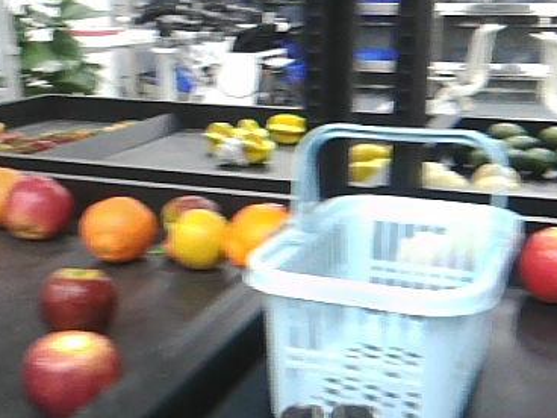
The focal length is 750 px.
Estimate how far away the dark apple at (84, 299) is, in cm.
74.0
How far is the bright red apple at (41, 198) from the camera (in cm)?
112.5
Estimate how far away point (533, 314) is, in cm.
88.0
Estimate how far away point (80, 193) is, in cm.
122.7
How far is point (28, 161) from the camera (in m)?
1.36
